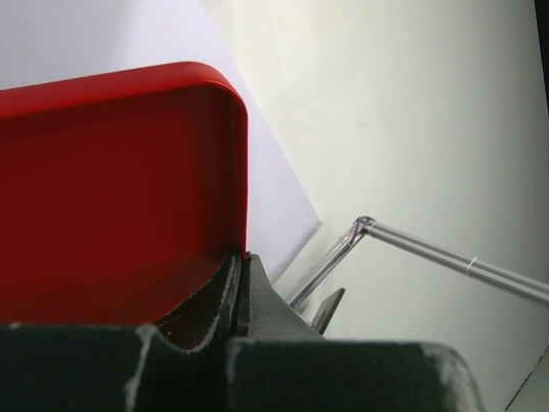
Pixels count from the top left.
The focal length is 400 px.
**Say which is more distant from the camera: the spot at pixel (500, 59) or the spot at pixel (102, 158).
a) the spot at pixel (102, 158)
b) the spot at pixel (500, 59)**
b

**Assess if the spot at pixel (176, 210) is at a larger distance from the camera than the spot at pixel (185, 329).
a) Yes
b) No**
a

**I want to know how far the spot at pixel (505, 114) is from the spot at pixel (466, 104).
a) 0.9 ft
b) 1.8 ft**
a

